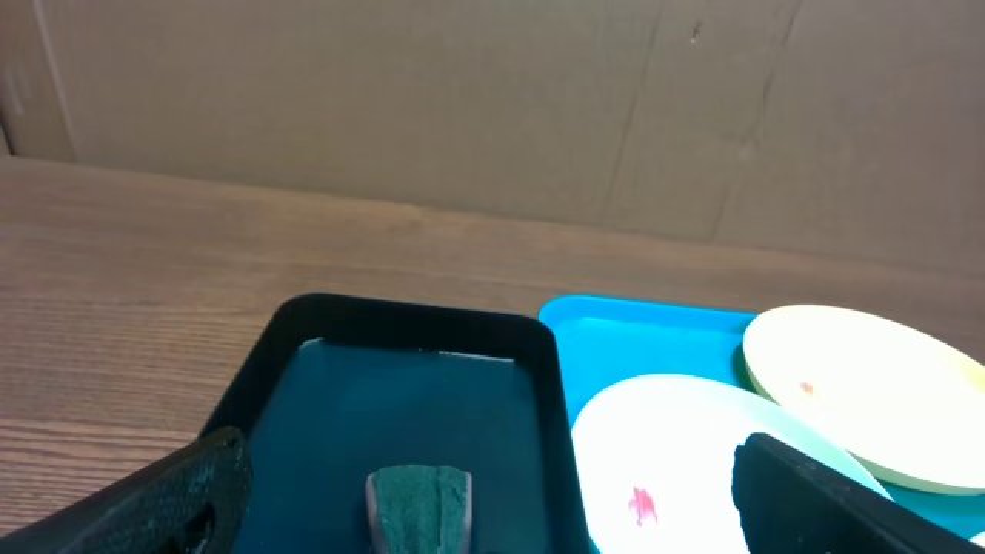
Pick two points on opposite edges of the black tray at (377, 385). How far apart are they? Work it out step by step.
True size ≈ 19.2 cm
Edge pixels: (207, 423), (567, 423)
Size in pixels = 567 − 207 = 360 px
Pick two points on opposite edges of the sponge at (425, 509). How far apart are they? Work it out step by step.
True size ≈ 4.8 cm
Edge pixels: (368, 509), (471, 509)
Size in pixels = 471 − 368 = 103 px
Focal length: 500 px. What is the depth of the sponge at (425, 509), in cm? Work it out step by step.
Distance from the camera = focal length × true size ÷ size in pixels = 500 × 4.8 ÷ 103 = 23.3 cm
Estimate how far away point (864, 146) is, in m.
0.58
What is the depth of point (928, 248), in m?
0.65
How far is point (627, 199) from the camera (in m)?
0.61
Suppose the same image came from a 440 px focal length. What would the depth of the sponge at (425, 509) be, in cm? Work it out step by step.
Distance from the camera = focal length × true size ÷ size in pixels = 440 × 4.8 ÷ 103 = 20.5 cm
